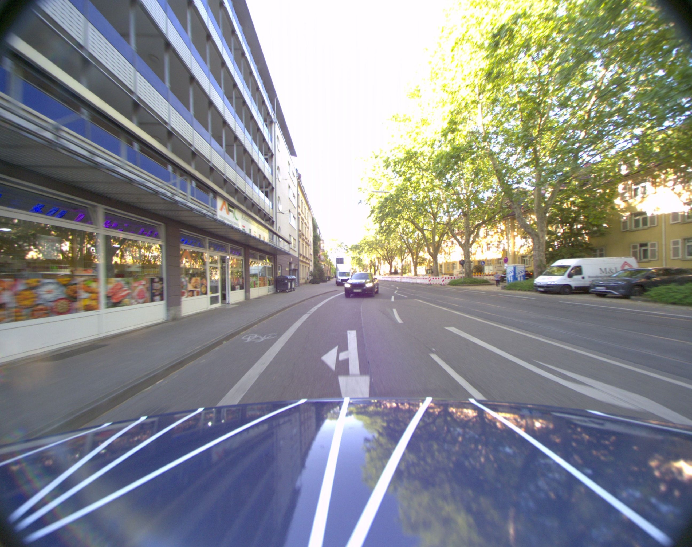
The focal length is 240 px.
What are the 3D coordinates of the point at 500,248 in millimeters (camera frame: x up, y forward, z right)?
(4672, 41423, 26172)

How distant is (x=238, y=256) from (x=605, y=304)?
66.9 ft

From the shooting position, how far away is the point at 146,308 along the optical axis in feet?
22.0

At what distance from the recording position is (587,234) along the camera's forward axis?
24.5m

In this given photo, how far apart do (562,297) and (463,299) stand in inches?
262

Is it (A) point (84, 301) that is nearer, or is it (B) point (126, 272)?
(A) point (84, 301)

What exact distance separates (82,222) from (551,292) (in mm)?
22191

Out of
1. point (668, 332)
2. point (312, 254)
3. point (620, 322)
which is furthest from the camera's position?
point (312, 254)

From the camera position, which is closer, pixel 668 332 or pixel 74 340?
pixel 74 340

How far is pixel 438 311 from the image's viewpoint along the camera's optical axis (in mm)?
10982

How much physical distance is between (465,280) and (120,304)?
31201 millimetres

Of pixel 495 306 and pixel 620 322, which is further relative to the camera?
pixel 495 306

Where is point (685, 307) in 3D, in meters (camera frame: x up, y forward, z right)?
(-1.30, 10.00, 13.93)

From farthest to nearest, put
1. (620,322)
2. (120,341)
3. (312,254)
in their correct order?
(312,254) → (620,322) → (120,341)

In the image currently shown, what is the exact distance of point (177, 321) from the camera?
7.82m

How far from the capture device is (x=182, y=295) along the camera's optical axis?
27.1ft

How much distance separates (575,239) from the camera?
986 inches

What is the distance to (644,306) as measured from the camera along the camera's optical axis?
446 inches

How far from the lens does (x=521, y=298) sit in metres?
15.7

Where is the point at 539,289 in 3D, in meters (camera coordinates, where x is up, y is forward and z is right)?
(-0.92, 16.77, 13.25)

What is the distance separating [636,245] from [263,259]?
33440 millimetres

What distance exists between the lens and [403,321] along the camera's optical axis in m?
8.64

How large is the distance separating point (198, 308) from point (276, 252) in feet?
27.0
